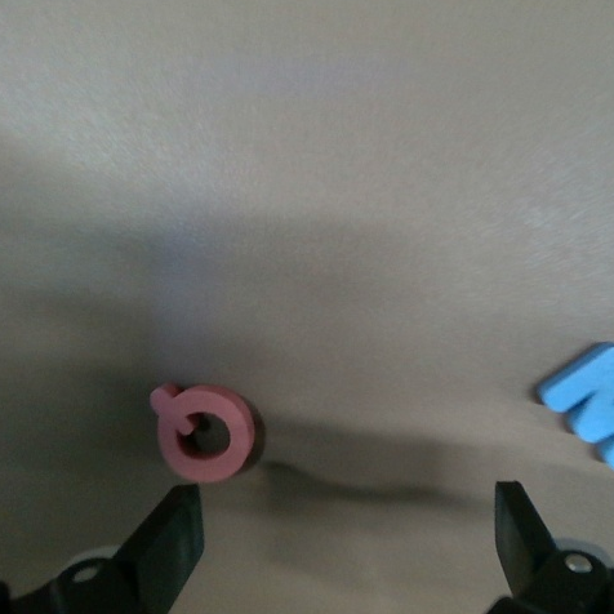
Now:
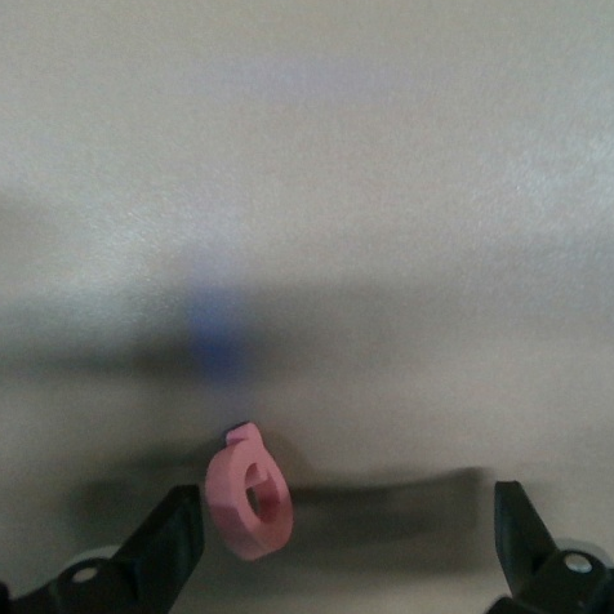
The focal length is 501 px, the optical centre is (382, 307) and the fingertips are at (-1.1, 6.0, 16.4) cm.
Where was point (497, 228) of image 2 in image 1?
[432, 257]
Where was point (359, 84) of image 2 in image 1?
[349, 88]
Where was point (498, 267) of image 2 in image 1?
[423, 291]
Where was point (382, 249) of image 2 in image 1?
[327, 243]
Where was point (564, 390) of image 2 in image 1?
[446, 414]
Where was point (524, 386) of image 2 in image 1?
[413, 400]
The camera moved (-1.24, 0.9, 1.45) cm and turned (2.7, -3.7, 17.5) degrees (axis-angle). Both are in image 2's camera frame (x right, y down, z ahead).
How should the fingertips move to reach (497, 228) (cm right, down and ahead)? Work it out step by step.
In image 1: (432, 257)
Lens distortion: small
Without the rotation = (432, 257) rotated by (-2.7, 3.7, -17.5) degrees = (450, 262)
Shift in x = 450 - 497 = -47 px
Pixels from centre = 450 - 382 = 68 px
Depth = (focal length * move right - pixels from centre * move ahead) / shift = (501 * (-1.24) - 68 * 1.45) / (-47) = (-621.24 - 98.6) / (-47) = -719.84 / (-47) = 15.3 cm
Right of the camera = (x - centre x) * depth / focal length = (497 - 382) * 15.3 / 501 = 3.5 cm
Down from the camera = (y - centre y) * depth / focal length = (228 - 307) * 15.3 / 501 = -2.4 cm
From the fingertips = (right, down, depth) - fingertips = (3.5, -2.4, 15.3) - (-1.1, 6.0, 16.4) = (4.6, -8.4, -1.1) cm
Between the fingers? no
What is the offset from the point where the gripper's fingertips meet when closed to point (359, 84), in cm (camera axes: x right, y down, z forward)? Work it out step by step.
In image 1: (349, 88)
Lens distortion: small
Without the rotation = (349, 88) rotated by (-2.7, 3.7, -17.5) degrees = (322, 131)
Shift in y = 131 - 84 = 47 px
Pixels from centre = 131 - 307 = -176 px
Depth = (focal length * move down - pixels from centre * move ahead) / shift = (501 * 0.9 - (-176) * 1.45) / 47 = (450.9 - (-255.2)) / 47 = 706.1 / 47 = 15.0 cm
Right of the camera = (x - centre x) * depth / focal length = (359 - 382) * 15.0 / 501 = -0.7 cm
Down from the camera = (y - centre y) * depth / focal length = (84 - 307) * 15.0 / 501 = -6.7 cm
From the fingertips = (right, down, depth) - fingertips = (-0.7, -6.7, 15.0) - (-1.1, 6.0, 16.4) = (0.4, -12.7, -1.4) cm
Between the fingers? no
